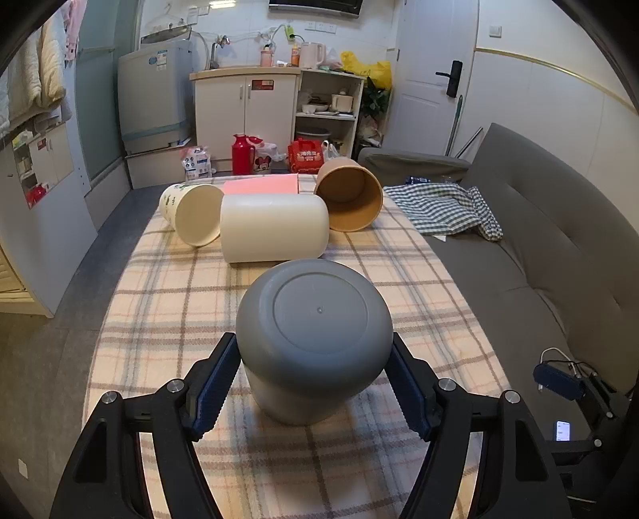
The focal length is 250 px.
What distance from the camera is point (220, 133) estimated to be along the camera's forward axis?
1451mm

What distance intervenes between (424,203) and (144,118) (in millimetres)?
1756

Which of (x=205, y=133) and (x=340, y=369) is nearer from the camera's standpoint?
(x=340, y=369)

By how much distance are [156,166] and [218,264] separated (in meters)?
1.71

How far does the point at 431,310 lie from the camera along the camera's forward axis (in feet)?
0.77

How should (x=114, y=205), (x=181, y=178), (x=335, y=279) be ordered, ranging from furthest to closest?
(x=181, y=178) → (x=114, y=205) → (x=335, y=279)

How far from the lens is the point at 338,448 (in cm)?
13.7

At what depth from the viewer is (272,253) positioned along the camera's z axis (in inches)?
9.27

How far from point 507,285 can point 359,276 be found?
0.76 m

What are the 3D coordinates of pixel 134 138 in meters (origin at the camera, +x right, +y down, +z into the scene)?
(-1.232, -0.947, 1.199)

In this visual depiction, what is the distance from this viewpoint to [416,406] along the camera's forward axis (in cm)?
6.9

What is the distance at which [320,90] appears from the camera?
153.6 cm

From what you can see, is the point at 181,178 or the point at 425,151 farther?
the point at 181,178

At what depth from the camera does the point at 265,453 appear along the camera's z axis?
0.13 m

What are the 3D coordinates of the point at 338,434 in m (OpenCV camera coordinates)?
(0.020, 0.113, 0.145)

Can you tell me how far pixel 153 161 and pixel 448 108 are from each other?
197.1cm

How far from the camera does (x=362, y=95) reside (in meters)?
1.50

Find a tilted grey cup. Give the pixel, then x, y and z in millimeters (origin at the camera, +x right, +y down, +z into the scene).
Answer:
(316, 339), at (2, 25, 88)
